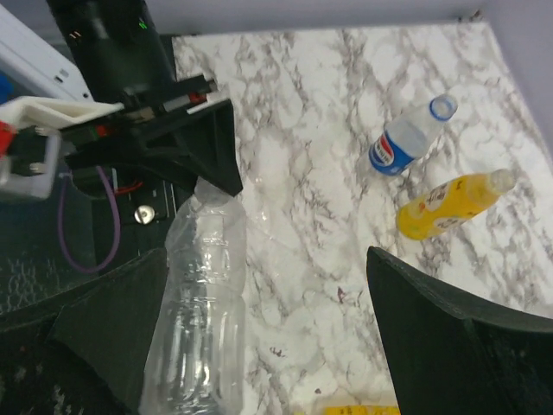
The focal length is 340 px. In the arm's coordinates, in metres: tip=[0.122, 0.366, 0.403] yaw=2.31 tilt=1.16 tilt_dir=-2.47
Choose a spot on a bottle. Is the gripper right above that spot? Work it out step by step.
Bottle: at (409, 134)
Spot straight below the gripper: (240, 294)
Error right in the image ≈ 0.215 m
Error up in the image ≈ 0.195 m
Image right, in the arm's axes = (cos(yaw), sin(yaw)) = (cos(2.31), sin(2.31)) = (-0.674, 0.739)
Image up, in the arm's axes = (-sin(yaw), cos(yaw)) = (-0.739, -0.674)
Move = error right × image right + error up × image up = 0.215 × (-0.674, 0.739) + 0.195 × (-0.739, -0.674) = (-0.289, 0.027) m
Target = tip + move = (0.122, 0.366) + (-0.289, 0.027) = (-0.167, 0.393) m
Distance to move = √((-0.289)² + 0.027²) = 0.290 m
Lined up (within 0.02 m)? 0.290 ≥ 0.02, so no
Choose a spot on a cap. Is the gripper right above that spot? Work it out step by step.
Cap: at (444, 104)
Spot straight below the gripper: (240, 294)
Error right in the image ≈ 0.234 m
Error up in the image ≈ 0.209 m
Image right, in the arm's axes = (cos(yaw), sin(yaw)) = (cos(2.31), sin(2.31)) = (-0.674, 0.739)
Image up, in the arm's axes = (-sin(yaw), cos(yaw)) = (-0.739, -0.674)
Move = error right × image right + error up × image up = 0.234 × (-0.674, 0.739) + 0.209 × (-0.739, -0.674) = (-0.312, 0.032) m
Target = tip + move = (0.122, 0.366) + (-0.312, 0.032) = (-0.190, 0.398) m
Distance to move = √((-0.312)² + 0.032²) = 0.314 m
Lined up (within 0.02 m)? 0.314 ≥ 0.02, so no
